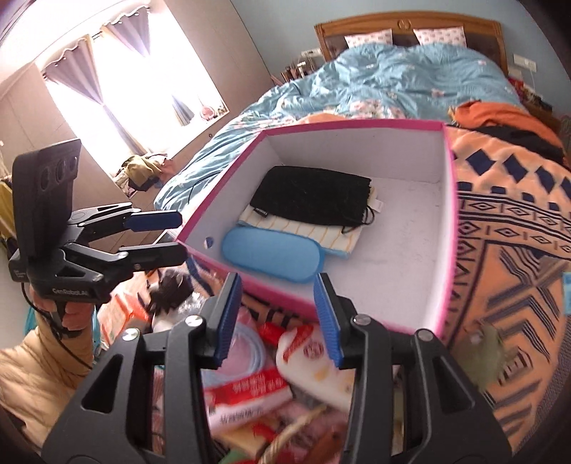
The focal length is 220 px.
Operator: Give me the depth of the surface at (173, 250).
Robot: From the viewpoint of this photo, the surface at (173, 250) is 14.6 cm away.
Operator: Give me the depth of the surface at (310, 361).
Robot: From the viewpoint of this photo, the surface at (310, 361) is 17.1 cm away.
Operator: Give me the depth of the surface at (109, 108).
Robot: From the viewpoint of this photo, the surface at (109, 108) is 150.5 cm away.
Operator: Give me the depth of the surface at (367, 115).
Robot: From the viewpoint of this photo, the surface at (367, 115) is 64.3 cm away.
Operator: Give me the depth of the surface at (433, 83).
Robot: From the viewpoint of this photo, the surface at (433, 83) is 69.1 cm away.
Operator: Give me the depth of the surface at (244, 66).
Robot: From the viewpoint of this photo, the surface at (244, 66) is 215.0 cm away.
